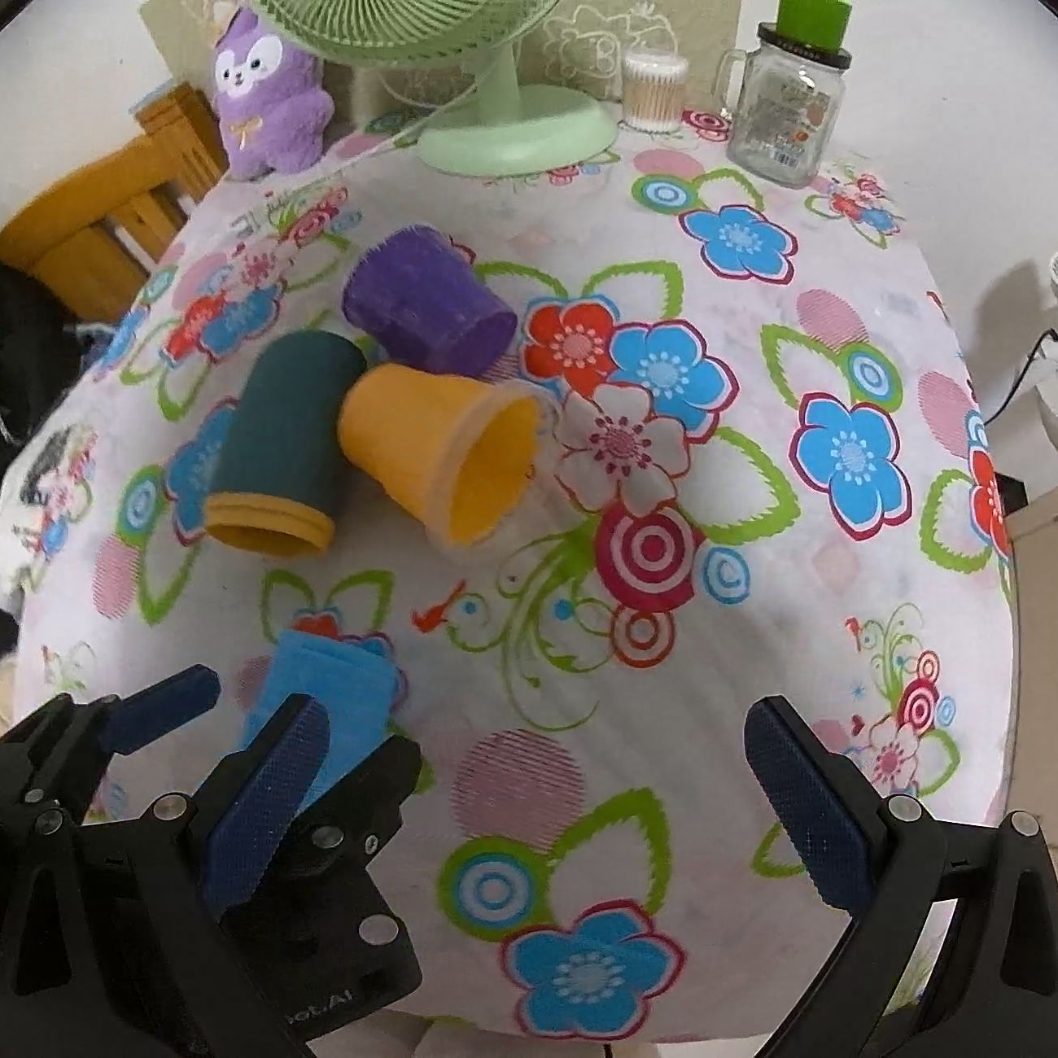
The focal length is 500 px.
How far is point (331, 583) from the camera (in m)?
0.235
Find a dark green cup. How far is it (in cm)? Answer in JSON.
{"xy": [278, 440], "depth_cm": 19.8}
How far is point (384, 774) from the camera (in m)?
0.118
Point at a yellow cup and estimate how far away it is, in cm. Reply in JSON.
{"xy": [442, 452], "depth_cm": 17.0}
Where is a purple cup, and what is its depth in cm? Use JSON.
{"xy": [426, 301], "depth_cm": 20.8}
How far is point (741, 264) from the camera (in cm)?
26.7
